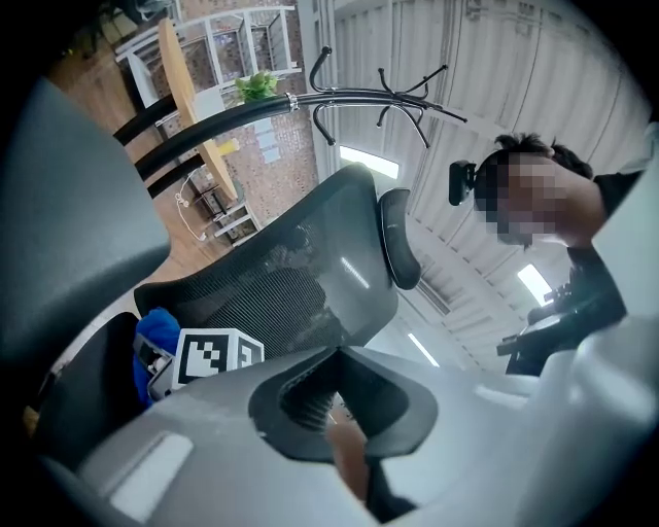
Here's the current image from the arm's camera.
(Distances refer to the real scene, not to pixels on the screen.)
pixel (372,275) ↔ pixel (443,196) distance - 1.989 meters
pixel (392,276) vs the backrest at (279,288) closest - The backrest at (279,288)
